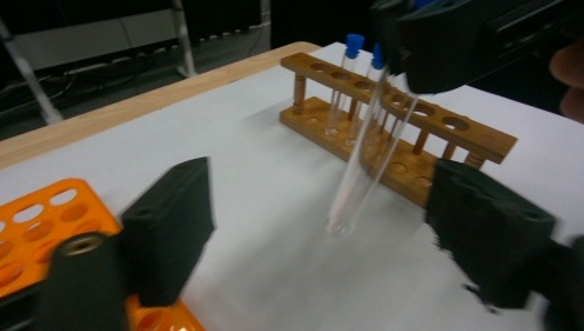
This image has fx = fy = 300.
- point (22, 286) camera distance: 17.2 centimeters
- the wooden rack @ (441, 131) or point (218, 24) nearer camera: the wooden rack @ (441, 131)
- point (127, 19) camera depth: 150.1 centimeters
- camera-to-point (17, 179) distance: 29.9 centimeters
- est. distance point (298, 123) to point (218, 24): 229.7 centimeters
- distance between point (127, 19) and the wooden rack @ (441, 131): 173.1 centimeters
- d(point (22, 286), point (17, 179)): 18.5 centimeters
